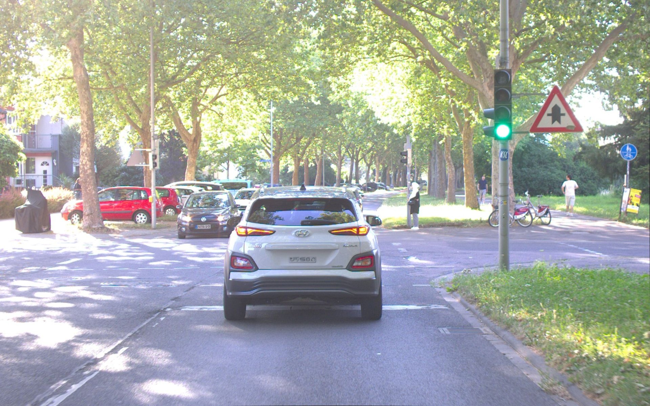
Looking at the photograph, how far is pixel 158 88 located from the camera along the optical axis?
5028 cm

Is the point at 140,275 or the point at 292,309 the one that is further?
the point at 140,275

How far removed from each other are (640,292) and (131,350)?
6463 mm

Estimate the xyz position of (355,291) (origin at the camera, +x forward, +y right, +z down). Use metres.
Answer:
(12.49, 0.36, 0.99)

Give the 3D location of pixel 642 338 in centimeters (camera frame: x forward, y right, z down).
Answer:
(1003, 276, 120)

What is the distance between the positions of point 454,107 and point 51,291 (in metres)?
46.4

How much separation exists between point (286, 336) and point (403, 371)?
251 cm

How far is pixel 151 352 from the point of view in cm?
1084

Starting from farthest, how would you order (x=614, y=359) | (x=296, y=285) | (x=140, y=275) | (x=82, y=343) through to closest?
(x=140, y=275)
(x=296, y=285)
(x=82, y=343)
(x=614, y=359)

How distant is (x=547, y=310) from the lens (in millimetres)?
12928

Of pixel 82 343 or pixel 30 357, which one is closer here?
pixel 30 357

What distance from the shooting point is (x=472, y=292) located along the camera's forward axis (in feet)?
52.7

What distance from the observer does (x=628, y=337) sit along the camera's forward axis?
10179 millimetres

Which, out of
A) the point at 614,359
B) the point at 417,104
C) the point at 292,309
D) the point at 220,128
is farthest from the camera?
the point at 220,128

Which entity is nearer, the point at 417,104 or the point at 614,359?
the point at 614,359

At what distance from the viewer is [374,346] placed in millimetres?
11285

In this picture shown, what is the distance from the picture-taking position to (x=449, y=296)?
16.4 meters

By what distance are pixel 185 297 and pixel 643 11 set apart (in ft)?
85.4

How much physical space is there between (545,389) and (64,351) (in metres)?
4.54

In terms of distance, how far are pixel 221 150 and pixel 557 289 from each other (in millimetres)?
53650

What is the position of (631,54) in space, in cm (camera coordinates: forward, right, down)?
(4510, 1202, -556)

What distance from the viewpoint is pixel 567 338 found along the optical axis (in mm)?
10372

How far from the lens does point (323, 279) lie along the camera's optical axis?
12.3 meters
